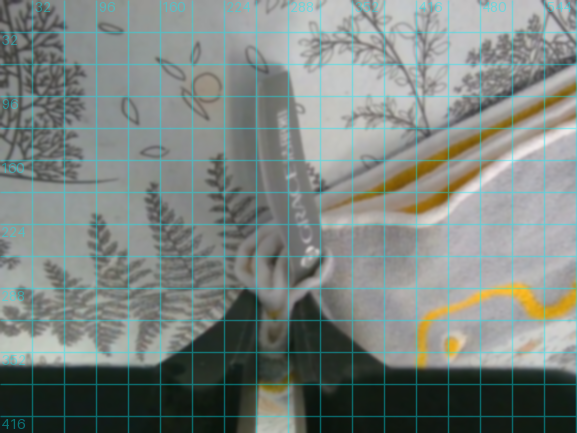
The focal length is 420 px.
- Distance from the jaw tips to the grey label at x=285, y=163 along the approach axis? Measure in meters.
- 0.011 meters
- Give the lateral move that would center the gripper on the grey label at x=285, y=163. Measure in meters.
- right: 0.003 meters
